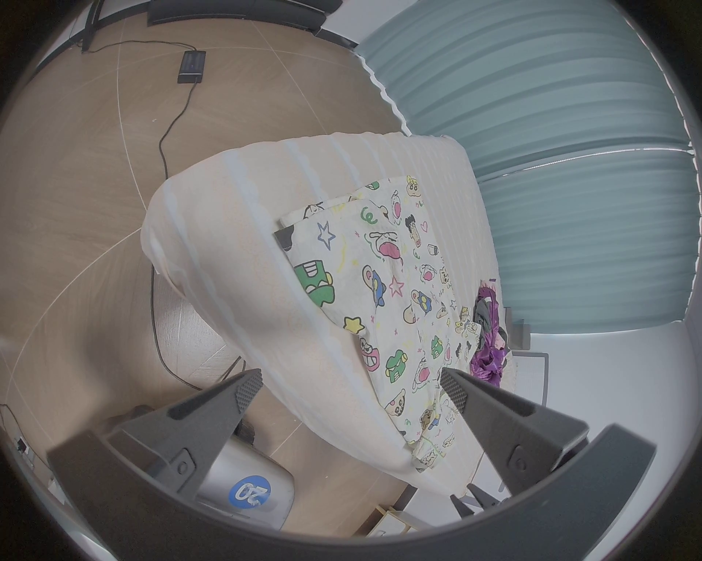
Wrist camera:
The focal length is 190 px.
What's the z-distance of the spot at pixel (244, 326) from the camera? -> 154 mm
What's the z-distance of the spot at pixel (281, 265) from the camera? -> 159 mm
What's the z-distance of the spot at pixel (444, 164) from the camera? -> 561 mm
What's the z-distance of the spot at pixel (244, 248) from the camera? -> 145 mm
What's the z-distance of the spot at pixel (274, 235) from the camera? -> 158 mm
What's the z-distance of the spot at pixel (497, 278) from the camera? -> 1137 mm
